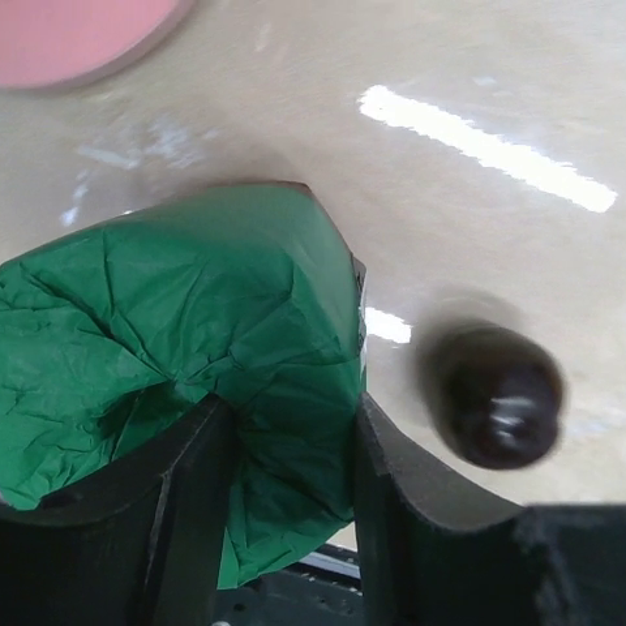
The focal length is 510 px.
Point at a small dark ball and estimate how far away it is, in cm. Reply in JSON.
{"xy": [501, 390], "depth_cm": 20.7}
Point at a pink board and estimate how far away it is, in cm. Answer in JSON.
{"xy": [14, 44], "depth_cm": 18.3}
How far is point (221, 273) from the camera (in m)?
0.117
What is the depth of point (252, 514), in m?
0.135
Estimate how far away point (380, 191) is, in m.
0.231
